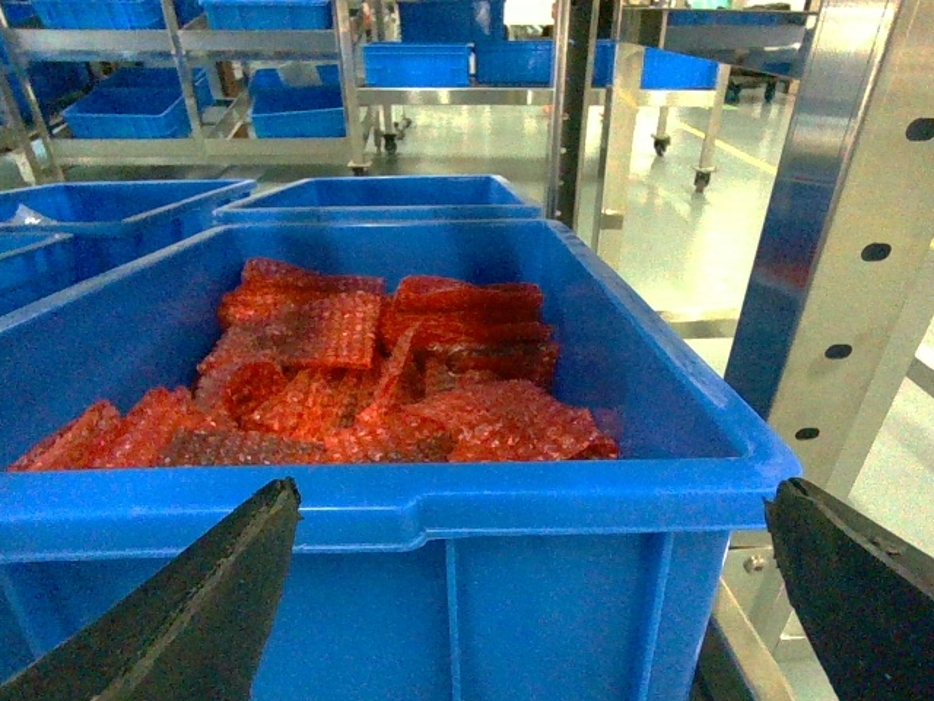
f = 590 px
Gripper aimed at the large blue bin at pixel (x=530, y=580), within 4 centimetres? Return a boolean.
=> false
